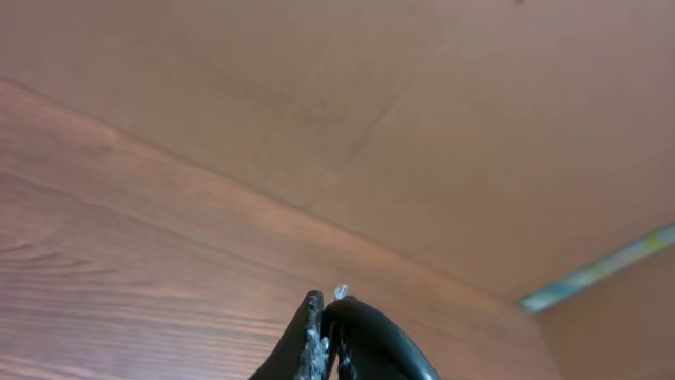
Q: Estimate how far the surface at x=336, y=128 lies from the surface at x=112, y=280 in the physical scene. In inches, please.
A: Estimated: 15.9 inches.
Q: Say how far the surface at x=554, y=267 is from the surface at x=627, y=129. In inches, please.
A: approx 15.7 inches
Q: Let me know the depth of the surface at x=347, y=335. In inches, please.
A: 2.8 inches or so.
